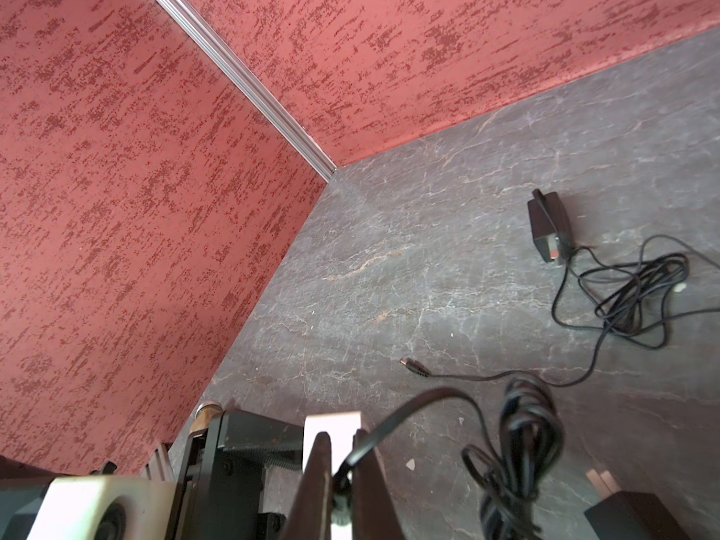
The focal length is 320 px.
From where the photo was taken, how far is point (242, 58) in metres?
0.704

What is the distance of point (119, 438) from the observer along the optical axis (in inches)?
24.30

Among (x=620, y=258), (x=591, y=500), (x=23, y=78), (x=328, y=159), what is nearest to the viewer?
(x=591, y=500)

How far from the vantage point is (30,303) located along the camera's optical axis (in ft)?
1.720

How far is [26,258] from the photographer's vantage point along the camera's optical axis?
518mm

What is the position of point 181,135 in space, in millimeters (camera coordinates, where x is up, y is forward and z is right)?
(273, 667, -389)

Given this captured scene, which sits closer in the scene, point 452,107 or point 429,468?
point 429,468

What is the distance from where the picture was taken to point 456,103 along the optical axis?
56.7cm

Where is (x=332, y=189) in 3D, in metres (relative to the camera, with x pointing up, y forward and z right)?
(0.186, 0.788, -0.072)

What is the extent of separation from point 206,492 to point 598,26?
57.1 cm

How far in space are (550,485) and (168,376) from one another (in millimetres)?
702

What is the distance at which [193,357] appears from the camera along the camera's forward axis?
700 millimetres

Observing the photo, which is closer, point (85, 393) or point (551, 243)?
point (551, 243)

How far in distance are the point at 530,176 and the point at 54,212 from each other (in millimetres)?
765

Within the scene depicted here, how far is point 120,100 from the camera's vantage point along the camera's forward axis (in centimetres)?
59.5

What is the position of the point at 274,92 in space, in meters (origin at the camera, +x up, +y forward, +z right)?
(0.400, 0.755, -0.209)

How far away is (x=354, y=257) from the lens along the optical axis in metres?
0.550

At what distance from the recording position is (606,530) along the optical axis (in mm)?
183

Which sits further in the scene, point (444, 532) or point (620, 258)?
point (620, 258)

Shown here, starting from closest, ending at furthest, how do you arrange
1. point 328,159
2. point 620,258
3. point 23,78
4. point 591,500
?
point 591,500, point 620,258, point 23,78, point 328,159

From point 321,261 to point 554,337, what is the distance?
42.3 cm

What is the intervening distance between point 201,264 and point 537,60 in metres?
0.697

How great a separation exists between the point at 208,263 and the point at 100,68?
1.320 feet
